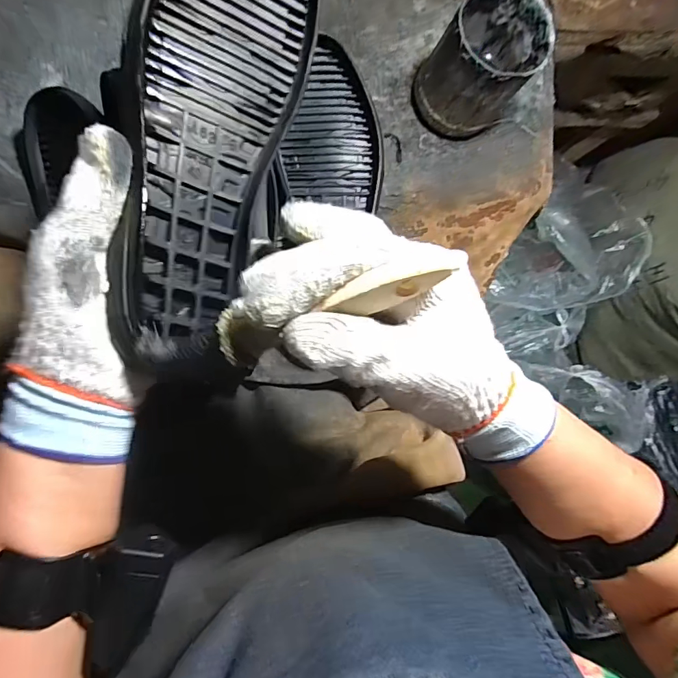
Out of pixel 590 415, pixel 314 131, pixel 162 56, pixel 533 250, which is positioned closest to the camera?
pixel 162 56

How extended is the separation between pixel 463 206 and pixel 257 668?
0.45 meters

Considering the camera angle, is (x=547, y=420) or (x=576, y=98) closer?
(x=547, y=420)

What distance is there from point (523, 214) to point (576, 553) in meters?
0.36

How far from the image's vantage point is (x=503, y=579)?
9.76 inches

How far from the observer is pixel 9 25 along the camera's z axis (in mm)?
394

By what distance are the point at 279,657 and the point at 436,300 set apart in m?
0.17

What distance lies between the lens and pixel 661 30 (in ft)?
2.30

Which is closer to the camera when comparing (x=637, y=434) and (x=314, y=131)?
(x=314, y=131)

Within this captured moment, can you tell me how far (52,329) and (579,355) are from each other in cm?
121.3

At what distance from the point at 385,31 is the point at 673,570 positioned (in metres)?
0.54

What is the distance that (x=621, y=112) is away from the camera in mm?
924

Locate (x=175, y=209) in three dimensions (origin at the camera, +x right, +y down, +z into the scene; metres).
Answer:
(-0.093, -0.071, 0.236)

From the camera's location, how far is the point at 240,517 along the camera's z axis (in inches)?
13.82

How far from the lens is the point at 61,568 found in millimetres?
197

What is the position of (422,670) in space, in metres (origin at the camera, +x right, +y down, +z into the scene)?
(0.030, 0.122, 0.153)

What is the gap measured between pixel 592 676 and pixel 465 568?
0.235 feet

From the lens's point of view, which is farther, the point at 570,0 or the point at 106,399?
the point at 570,0

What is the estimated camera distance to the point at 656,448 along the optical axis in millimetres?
862

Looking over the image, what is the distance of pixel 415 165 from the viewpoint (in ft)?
1.56

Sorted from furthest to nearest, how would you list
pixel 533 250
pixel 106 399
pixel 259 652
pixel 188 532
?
1. pixel 533 250
2. pixel 188 532
3. pixel 106 399
4. pixel 259 652

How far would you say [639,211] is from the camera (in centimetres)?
96.1

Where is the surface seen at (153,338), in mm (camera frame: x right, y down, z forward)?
(-96, 1, 208)
